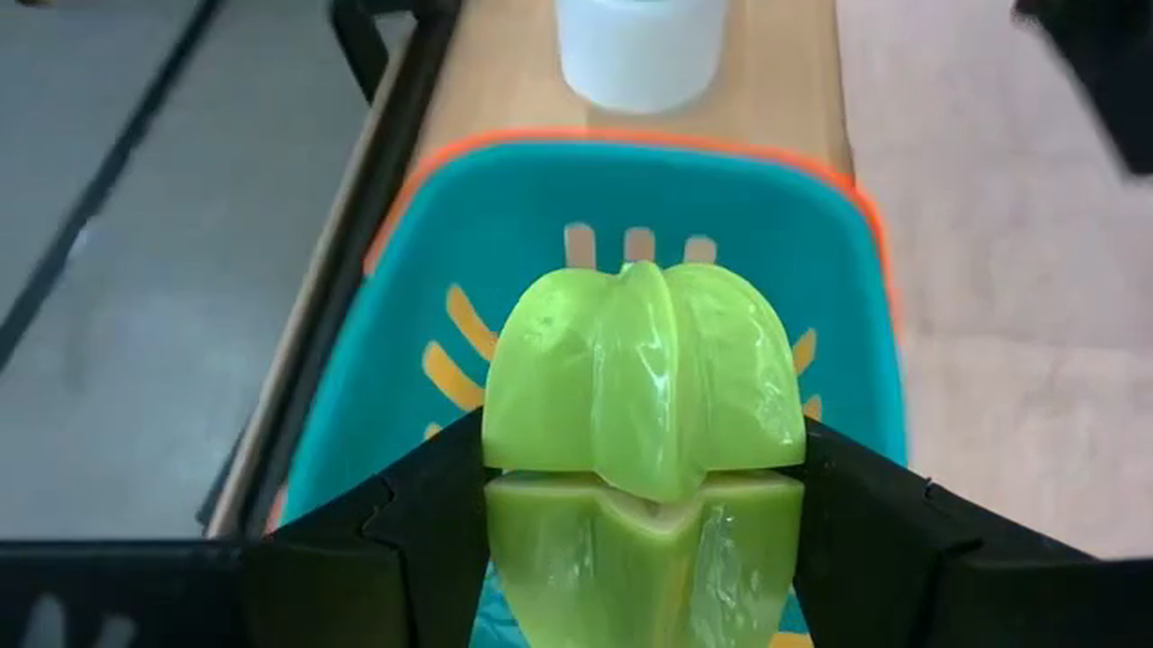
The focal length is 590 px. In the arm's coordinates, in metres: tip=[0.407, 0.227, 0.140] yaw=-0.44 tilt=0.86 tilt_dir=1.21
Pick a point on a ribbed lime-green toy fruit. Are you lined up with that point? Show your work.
Ribbed lime-green toy fruit: at (644, 432)
Where the gripper would land if lowered vertically: (635, 431)
Offset right in the picture ≈ 0.002 m
Offset up in the picture ≈ -0.010 m
Picture right, in the arm's axes = (cos(yaw), sin(yaw)) = (cos(-0.44), sin(-0.44)) = (0.905, -0.426)
Picture up, in the arm's axes = (-sin(yaw), cos(yaw)) = (0.426, 0.905)
Move = offset right * picture right + offset up * picture up = 0.002 * (0.905, -0.426) + (-0.010) * (0.426, 0.905) = (-0.002, -0.010) m
New position = tip + move = (0.407, 0.227) + (-0.002, -0.010) = (0.405, 0.217) m
Length of the move = sqrt((-0.002)^2 + (-0.010)^2) = 0.010 m
Lined up (within 0.02 m)? 0.010 < 0.02, so yes
